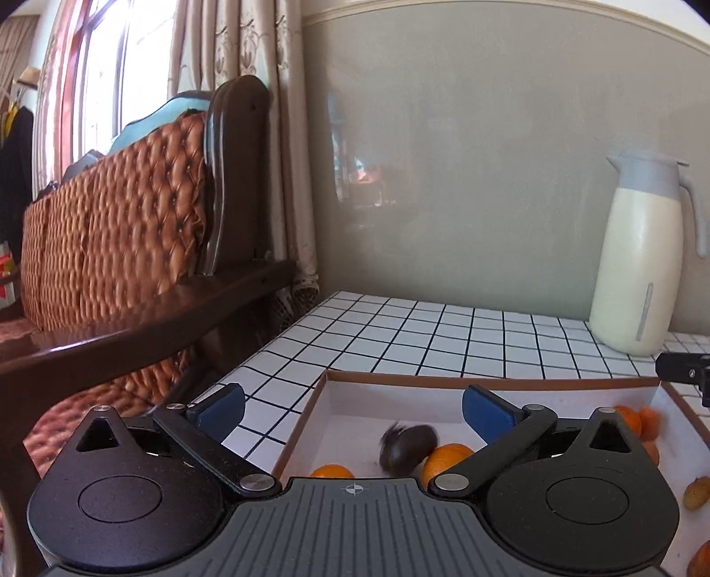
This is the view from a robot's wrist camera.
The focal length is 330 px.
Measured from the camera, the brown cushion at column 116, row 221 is 22 inches away.
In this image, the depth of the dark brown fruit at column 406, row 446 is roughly 8 inches.
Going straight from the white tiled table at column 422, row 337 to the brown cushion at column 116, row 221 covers 25 inches.
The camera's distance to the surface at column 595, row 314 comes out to 15 inches.
